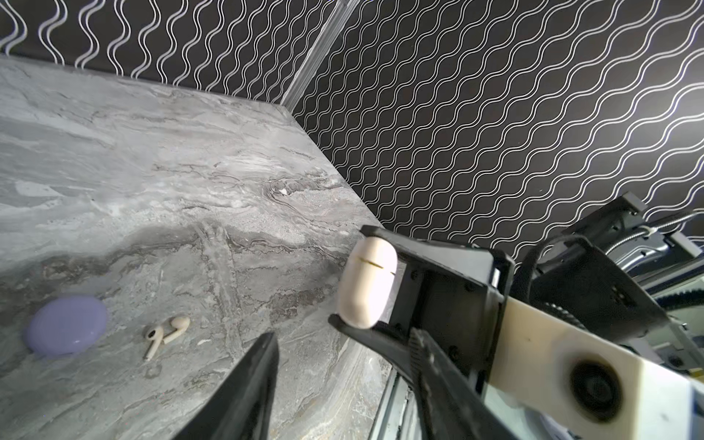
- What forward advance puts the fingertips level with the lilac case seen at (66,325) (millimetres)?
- 92 mm.
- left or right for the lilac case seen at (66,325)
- Left.
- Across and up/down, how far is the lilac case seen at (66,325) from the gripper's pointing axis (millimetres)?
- Left 246 mm / down 100 mm.
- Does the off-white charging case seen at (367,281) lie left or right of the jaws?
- Right.
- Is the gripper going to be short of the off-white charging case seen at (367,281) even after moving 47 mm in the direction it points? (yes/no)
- No.
